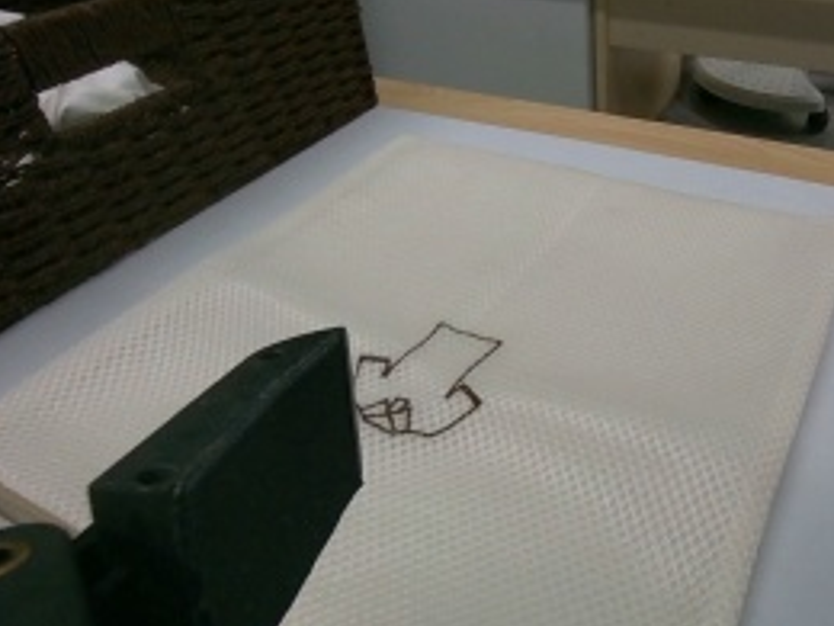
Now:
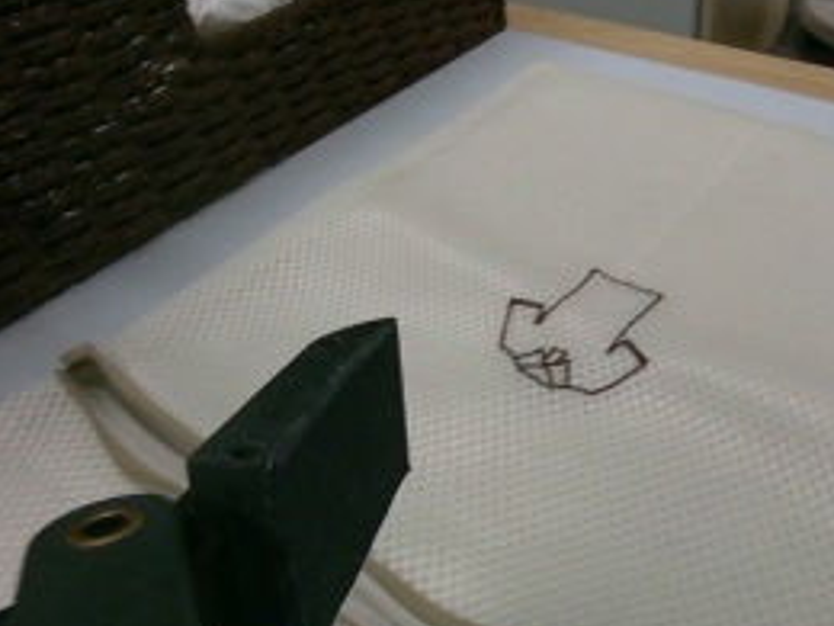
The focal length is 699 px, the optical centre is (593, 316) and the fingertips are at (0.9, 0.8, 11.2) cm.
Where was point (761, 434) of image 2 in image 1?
[579, 459]
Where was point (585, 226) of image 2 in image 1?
[435, 284]
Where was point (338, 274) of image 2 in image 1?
[196, 345]
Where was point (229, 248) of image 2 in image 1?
[88, 329]
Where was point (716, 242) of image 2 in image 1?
[555, 290]
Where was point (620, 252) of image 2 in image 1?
[466, 305]
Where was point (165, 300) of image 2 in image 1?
[18, 383]
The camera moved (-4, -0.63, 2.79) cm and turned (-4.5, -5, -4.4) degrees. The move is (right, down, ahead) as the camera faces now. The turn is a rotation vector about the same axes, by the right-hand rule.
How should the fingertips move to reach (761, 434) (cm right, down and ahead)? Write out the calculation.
Match in image 1: (579, 459)
Lens distortion: small
With the camera's turn undone = (579, 459) rotated by (4.5, 5, 4.4) degrees = (631, 404)
Shift in x = 631 − 761 = -130 px
Pixels from centre = 631 − 593 = 38 px
Depth = (focal length × move right − pixels from centre × move ahead) ÷ shift = (699 × (-4) − 38 × 2.79) ÷ (-130) = (-2796 − 106.02) ÷ (-130) = -2902.02 ÷ (-130) = 22.3 cm
Right of the camera = (x − centre x) × depth ÷ focal length = (761 − 593) × 22.3 ÷ 699 = 5.4 cm
Down from the camera = (y − centre y) × depth ÷ focal length = (434 − 316) × 22.3 ÷ 699 = 3.8 cm
From the fingertips = (right, down, depth) − fingertips = (5.4, 3.8, 22.3) − (0.9, 0.8, 11.2) = (4.5, 3.0, 11.1) cm
Between the fingers? no
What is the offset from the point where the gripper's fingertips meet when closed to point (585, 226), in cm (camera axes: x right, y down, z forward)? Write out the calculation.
Match in image 1: (435, 284)
Lens distortion: small
With the camera's turn undone = (435, 284) rotated by (4.5, 5, 4.4) degrees = (502, 220)
Shift in x = 502 − 585 = -83 px
Pixels from centre = 502 − 593 = -91 px
Depth = (focal length × move right − pixels from centre × move ahead) ÷ shift = (699 × (-4) − (-91) × 2.79) ÷ (-83) = (-2796 − (-253.89)) ÷ (-83) = -2542.11 ÷ (-83) = 30.6 cm
Right of the camera = (x − centre x) × depth ÷ focal length = (585 − 593) × 30.6 ÷ 699 = -0.4 cm
Down from the camera = (y − centre y) × depth ÷ focal length = (226 − 316) × 30.6 ÷ 699 = -3.9 cm
From the fingertips = (right, down, depth) − fingertips = (-0.4, -3.9, 30.6) − (0.9, 0.8, 11.2) = (-1.3, -4.7, 19.4) cm
Between the fingers? no
